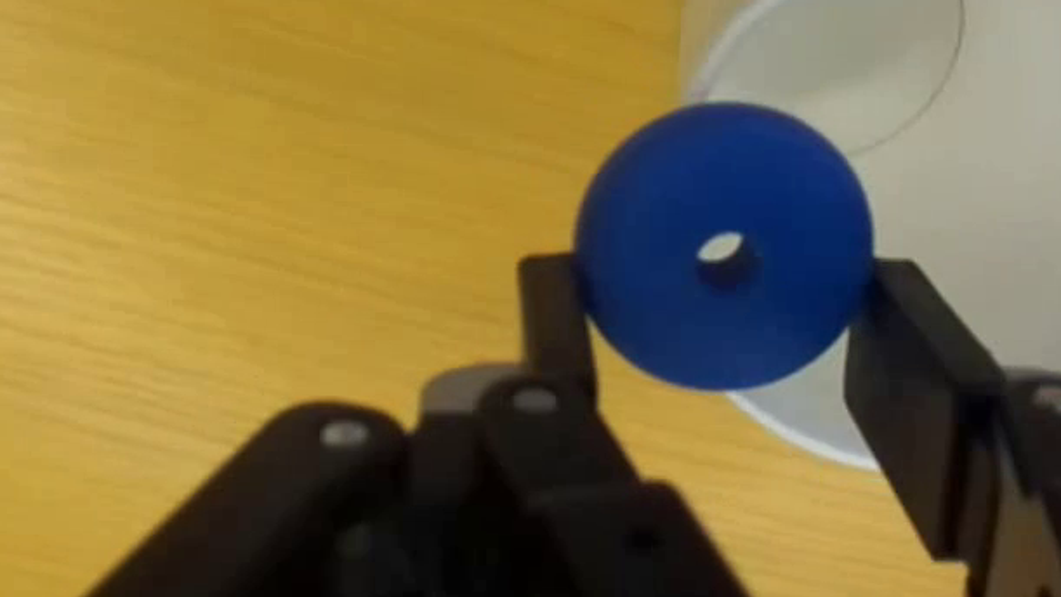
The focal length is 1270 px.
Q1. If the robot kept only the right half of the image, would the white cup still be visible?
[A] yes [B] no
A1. A

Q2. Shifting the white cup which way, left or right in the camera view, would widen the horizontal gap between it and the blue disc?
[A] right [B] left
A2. A

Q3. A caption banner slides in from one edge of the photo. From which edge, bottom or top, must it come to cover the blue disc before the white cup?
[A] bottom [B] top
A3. A

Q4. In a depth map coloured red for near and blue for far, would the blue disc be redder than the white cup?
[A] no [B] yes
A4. B

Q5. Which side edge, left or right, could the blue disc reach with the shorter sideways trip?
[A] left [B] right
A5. B

